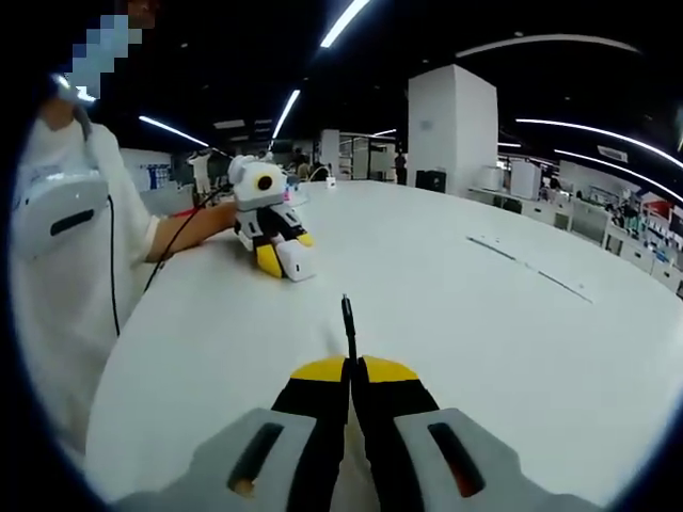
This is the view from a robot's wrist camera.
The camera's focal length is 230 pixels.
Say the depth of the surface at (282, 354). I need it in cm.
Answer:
15.2 cm.
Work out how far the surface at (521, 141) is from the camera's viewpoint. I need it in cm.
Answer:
393.8 cm.
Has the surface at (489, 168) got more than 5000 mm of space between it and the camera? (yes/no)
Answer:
No.
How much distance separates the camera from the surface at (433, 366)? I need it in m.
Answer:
0.142 m.
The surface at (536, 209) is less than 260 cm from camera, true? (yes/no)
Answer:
Yes.
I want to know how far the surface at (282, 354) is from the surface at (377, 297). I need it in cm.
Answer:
11.5 cm.
